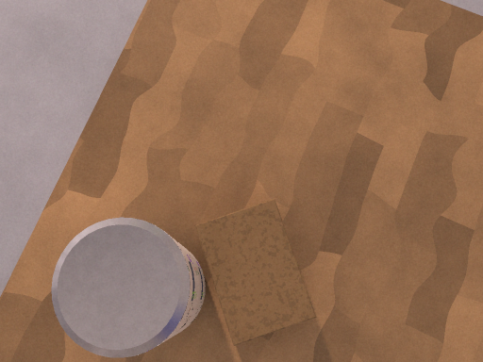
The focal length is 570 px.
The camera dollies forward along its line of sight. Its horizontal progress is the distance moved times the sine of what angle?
About 11 degrees

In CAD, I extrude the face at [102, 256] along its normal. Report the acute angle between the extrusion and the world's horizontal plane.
About 90 degrees

